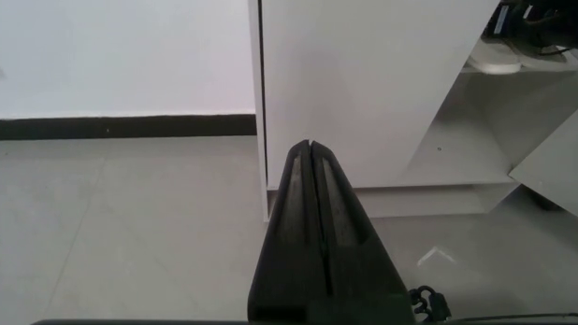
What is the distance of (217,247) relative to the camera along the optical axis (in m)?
0.593

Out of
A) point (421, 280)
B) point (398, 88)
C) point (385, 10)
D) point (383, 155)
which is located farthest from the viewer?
point (421, 280)

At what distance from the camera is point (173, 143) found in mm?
723

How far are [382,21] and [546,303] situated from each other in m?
0.625

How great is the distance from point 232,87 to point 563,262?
2.529 feet

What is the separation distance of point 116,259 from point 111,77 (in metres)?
0.360

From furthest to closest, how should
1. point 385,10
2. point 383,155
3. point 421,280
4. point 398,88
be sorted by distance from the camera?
point 421,280 → point 383,155 → point 398,88 → point 385,10

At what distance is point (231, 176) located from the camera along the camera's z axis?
68.2cm

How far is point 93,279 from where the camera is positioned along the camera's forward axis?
54.7 centimetres

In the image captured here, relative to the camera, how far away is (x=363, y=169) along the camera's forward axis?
49.9 cm

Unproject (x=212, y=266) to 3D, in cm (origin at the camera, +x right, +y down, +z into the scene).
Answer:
(-14.6, 19.7, 57.2)

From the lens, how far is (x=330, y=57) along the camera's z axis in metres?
0.328

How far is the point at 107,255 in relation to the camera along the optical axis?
573 mm

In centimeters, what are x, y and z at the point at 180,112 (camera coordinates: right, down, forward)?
(-24.9, -11.4, 68.9)

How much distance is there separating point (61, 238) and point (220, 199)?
31.6 centimetres

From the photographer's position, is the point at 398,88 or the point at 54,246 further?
the point at 54,246

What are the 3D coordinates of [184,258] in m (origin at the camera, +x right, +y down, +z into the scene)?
(-0.201, 0.184, 0.578)

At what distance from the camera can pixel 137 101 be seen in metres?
0.657

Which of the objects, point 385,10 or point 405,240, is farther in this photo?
point 405,240

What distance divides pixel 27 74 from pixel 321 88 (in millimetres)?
605

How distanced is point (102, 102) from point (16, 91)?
162 millimetres

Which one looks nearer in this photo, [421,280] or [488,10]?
[488,10]

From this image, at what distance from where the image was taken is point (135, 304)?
52.7cm
